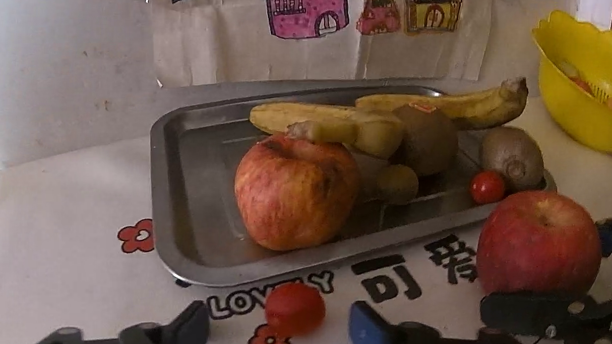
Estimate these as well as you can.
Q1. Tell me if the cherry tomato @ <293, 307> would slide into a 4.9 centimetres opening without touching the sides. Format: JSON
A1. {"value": true}

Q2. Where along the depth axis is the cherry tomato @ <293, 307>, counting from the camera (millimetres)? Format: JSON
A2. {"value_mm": 152}

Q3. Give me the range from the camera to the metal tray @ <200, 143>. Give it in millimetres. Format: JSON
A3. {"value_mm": 292}

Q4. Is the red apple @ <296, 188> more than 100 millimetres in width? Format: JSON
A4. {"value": false}

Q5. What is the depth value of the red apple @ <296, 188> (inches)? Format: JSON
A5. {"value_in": 6.6}

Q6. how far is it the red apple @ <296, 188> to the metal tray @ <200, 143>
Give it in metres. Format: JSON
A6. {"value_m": 0.152}

